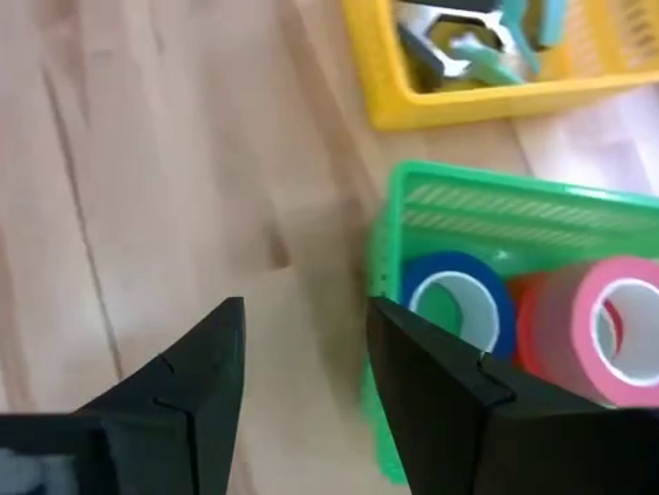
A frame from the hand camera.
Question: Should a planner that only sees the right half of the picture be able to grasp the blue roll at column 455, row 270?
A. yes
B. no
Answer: A. yes

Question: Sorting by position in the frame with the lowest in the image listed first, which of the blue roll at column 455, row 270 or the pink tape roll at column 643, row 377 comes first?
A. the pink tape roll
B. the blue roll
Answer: A. the pink tape roll

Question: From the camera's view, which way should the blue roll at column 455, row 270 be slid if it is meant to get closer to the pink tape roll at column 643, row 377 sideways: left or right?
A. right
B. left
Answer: A. right

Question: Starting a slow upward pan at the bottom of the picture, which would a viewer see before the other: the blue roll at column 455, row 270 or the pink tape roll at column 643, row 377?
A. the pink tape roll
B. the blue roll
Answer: A. the pink tape roll

